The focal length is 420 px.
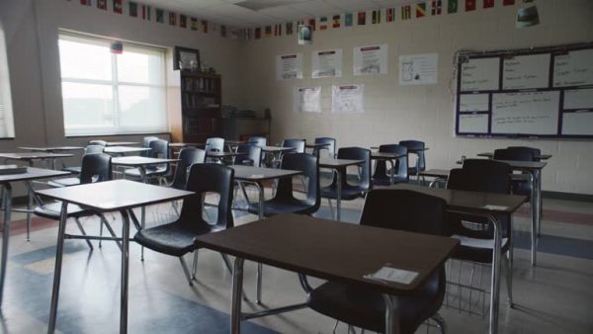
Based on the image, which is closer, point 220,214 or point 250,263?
point 220,214

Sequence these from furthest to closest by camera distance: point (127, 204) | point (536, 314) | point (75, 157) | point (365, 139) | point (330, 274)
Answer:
point (365, 139) → point (75, 157) → point (536, 314) → point (127, 204) → point (330, 274)

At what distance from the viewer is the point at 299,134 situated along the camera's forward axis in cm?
798

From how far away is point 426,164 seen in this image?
6598mm

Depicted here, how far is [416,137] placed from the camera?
21.9 feet

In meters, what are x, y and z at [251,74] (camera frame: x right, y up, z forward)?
(-0.91, 1.87, 8.52)

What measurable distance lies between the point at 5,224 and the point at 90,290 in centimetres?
64

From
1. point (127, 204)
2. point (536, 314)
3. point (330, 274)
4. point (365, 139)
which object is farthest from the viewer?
point (365, 139)

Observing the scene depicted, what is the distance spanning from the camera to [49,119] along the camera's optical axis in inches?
222

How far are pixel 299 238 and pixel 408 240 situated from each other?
0.35 m

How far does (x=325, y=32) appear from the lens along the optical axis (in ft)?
24.4

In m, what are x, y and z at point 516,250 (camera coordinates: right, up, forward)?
(1.82, -0.69, 3.47)

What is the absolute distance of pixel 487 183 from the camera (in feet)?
8.46

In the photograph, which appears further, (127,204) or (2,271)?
(2,271)

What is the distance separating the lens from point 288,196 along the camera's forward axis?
133 inches

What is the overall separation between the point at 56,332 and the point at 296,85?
636cm

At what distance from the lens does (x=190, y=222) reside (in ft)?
8.41

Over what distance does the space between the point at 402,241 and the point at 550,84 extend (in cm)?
533

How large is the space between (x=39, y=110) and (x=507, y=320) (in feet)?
19.0

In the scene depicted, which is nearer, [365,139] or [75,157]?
[75,157]

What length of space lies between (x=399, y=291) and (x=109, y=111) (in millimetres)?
6501

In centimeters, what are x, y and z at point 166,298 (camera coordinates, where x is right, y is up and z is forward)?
(-79, -80, 256)

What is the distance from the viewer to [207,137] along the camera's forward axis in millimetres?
7602
